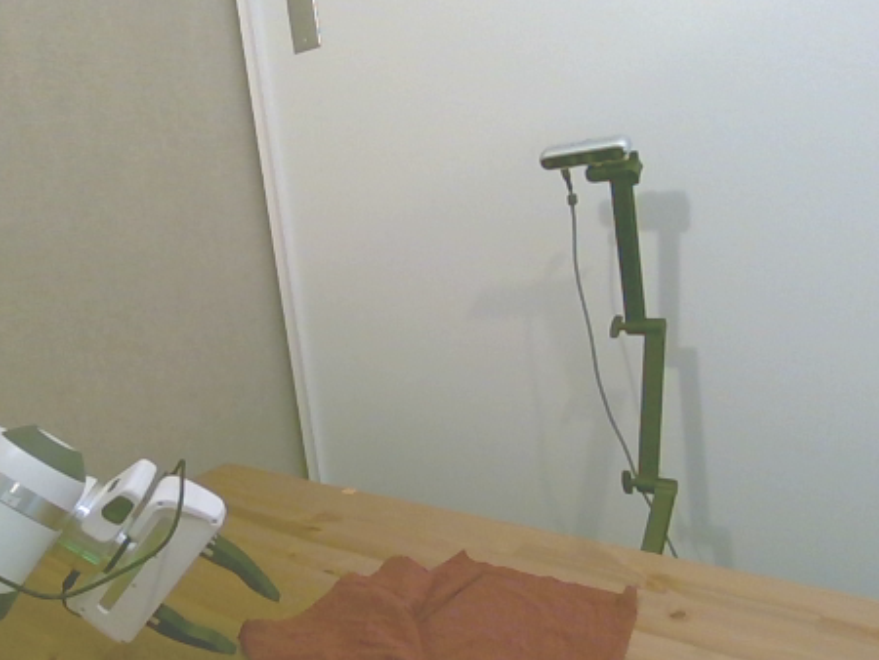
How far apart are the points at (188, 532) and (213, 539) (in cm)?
3.1
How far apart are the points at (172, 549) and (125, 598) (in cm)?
8.2
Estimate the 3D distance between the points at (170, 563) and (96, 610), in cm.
10.3
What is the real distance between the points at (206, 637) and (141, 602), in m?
0.081
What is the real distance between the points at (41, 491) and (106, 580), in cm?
17.6
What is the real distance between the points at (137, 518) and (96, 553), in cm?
5.3
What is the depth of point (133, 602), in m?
0.798
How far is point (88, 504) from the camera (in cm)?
75.2
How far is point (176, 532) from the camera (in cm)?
76.5
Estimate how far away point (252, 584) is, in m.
0.794
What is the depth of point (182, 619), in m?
0.820
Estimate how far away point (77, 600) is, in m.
0.801
